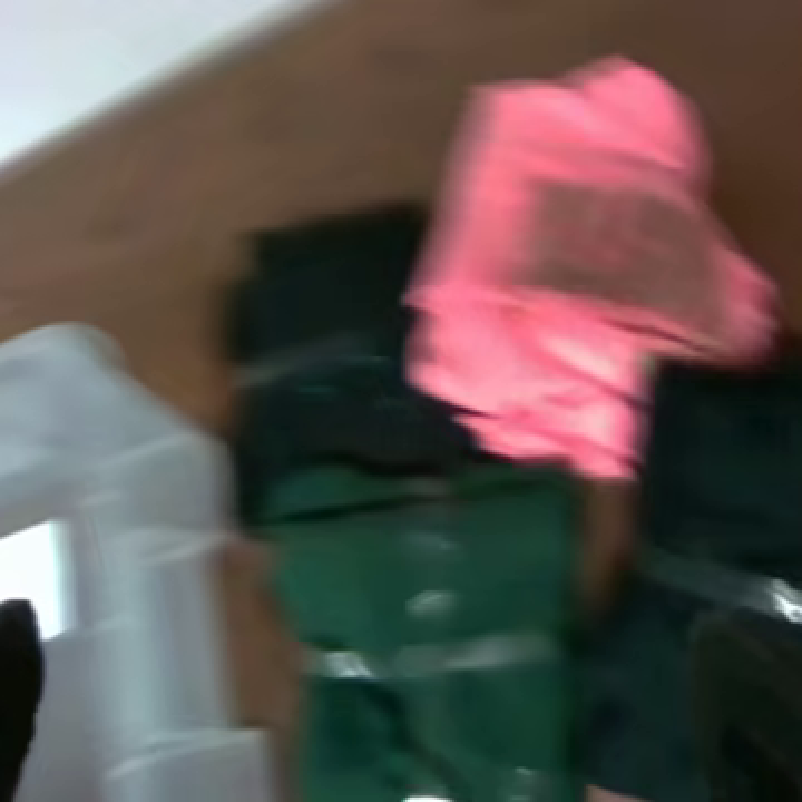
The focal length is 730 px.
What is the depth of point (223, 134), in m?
0.49
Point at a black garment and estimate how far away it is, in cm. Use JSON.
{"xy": [787, 511], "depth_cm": 29.0}
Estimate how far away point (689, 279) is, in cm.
33.4
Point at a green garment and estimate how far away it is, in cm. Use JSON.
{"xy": [422, 564], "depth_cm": 32.0}
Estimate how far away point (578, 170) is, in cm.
36.5
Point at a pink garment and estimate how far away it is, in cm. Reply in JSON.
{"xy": [584, 279], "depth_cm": 33.8}
